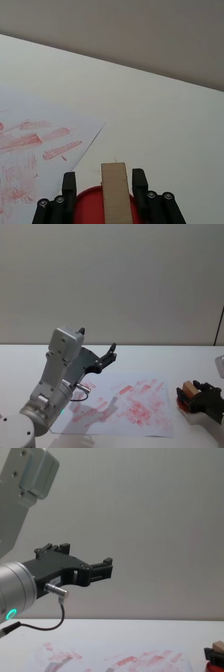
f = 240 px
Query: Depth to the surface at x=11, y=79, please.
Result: Approx. 311 millimeters
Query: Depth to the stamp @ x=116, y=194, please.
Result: Approx. 148 millimeters
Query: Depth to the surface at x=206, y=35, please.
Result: Approx. 318 millimeters
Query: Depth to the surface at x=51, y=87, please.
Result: Approx. 304 millimeters
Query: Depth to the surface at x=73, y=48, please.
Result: Approx. 394 millimeters
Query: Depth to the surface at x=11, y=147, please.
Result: Approx. 232 millimeters
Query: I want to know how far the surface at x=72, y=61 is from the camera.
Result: Approx. 353 millimeters
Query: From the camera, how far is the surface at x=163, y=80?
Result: Approx. 331 millimeters
